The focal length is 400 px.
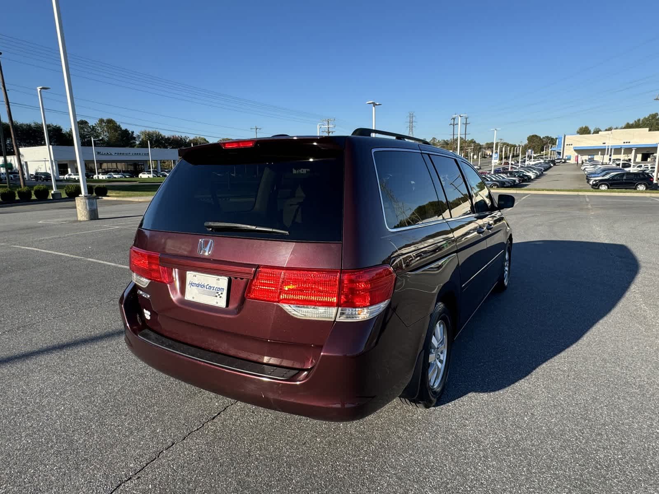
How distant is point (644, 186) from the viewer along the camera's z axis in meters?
32.0

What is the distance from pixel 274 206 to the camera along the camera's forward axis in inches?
88.8

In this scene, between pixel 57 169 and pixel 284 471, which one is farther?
pixel 57 169

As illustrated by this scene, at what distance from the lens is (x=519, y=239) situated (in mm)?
9719

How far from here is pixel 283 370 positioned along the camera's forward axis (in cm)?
210

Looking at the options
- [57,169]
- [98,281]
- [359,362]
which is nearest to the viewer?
[359,362]

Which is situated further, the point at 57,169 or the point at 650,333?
the point at 57,169

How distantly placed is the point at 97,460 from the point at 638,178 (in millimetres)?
40505

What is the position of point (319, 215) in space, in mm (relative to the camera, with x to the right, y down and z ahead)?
(-53, -163, 2100)

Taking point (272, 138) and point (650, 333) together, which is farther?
point (650, 333)

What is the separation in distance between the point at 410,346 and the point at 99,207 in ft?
76.5

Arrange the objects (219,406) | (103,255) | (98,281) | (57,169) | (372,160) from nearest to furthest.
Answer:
(372,160) → (219,406) → (98,281) → (103,255) → (57,169)

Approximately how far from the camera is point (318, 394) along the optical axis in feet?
6.57

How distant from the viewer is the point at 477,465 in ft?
7.37

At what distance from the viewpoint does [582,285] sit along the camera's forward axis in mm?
5672

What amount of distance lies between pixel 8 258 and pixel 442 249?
8.59 m

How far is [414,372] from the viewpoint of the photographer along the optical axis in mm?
2439

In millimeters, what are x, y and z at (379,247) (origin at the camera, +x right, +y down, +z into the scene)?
(262, 1, 2092)

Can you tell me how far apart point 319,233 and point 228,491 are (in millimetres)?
1423

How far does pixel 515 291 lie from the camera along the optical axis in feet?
17.9

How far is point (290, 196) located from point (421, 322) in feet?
3.57

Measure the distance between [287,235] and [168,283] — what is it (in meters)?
0.90

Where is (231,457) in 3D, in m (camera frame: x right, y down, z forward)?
(-0.57, 1.23, 2.32)
